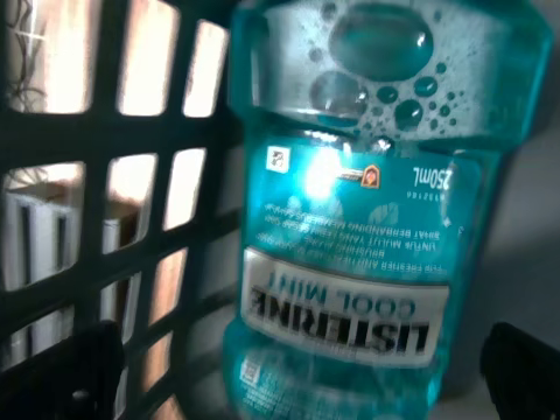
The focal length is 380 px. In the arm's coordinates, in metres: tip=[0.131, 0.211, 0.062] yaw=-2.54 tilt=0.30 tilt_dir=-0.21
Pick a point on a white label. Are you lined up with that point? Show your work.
White label: at (358, 321)
Spot straight below the gripper: (304, 322)
Error right in the picture ~ 0.015 m
Error up in the picture ~ 0.002 m
Picture right, in the arm's axes = (cos(yaw), sin(yaw)) = (cos(-2.54), sin(-2.54)) = (-0.824, -0.566)
Picture up, in the arm's axes = (-sin(yaw), cos(yaw)) = (0.566, -0.824)
Move = error right * picture right + error up * picture up = 0.015 * (-0.824, -0.566) + 0.002 * (0.566, -0.824) = (-0.011, -0.010) m
Goal = tip + move = (0.131, 0.211) + (-0.011, -0.010) = (0.120, 0.201) m
Distance to move = sqrt((-0.011)**2 + (-0.010)**2) = 0.015 m
Lined up (within 0.02 m)? 0.015 < 0.02, so yes
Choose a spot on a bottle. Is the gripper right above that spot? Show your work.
Bottle: at (384, 86)
Spot straight below the gripper: (304, 322)
Error right in the picture ~ 0.018 m
Error up in the picture ~ 0.062 m
Picture right, in the arm's axes = (cos(yaw), sin(yaw)) = (cos(-2.54), sin(-2.54)) = (-0.824, -0.566)
Picture up, in the arm's axes = (-sin(yaw), cos(yaw)) = (0.566, -0.824)
Move = error right * picture right + error up * picture up = 0.018 * (-0.824, -0.566) + 0.062 * (0.566, -0.824) = (0.020, -0.061) m
Goal = tip + move = (0.131, 0.211) + (0.020, -0.061) = (0.151, 0.150) m
Distance to move = sqrt(0.020**2 + (-0.061)**2) = 0.064 m
Lined up (within 0.02 m)? 0.064 >= 0.02, so no
